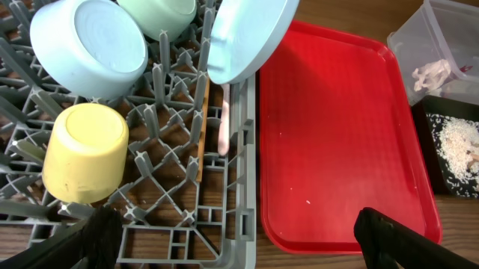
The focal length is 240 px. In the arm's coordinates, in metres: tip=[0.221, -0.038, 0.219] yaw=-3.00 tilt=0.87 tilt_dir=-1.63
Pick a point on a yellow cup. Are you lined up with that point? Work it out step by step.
Yellow cup: pixel (84, 152)
Where the gripper would land, going straight down: (197, 230)
Error right in the image ≈ -0.102 m
Error up in the image ≈ 0.057 m
Image right, in the arm's axes = (cos(yaw), sin(yaw)) = (cos(-3.00), sin(-3.00)) = (-0.990, -0.141)
Image up, in the arm's axes = (-sin(yaw), cos(yaw)) = (0.141, -0.990)
Move = error right * image right + error up * image up = -0.102 * (-0.990, -0.141) + 0.057 * (0.141, -0.990) = (0.109, -0.042) m
New position = tip + move = (0.221, -0.038) + (0.109, -0.042) = (0.330, -0.080) m
Distance to move = sqrt(0.109^2 + (-0.042)^2) = 0.117 m
Lined up (within 0.02 m)? 0.117 >= 0.02, so no
